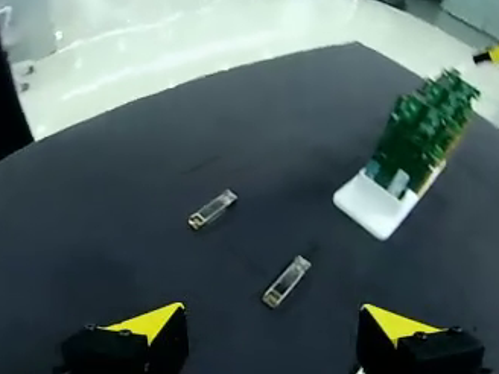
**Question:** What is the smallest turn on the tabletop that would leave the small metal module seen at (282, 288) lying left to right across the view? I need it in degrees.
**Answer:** 49°

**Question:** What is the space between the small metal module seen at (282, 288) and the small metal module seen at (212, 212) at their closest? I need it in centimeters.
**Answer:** 8.9 cm

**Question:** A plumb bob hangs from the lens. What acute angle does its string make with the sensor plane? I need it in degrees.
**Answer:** 46°

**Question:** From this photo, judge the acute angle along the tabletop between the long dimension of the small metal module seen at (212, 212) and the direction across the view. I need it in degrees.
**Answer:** 47°

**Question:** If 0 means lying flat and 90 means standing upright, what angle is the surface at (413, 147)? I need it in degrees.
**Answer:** 90°

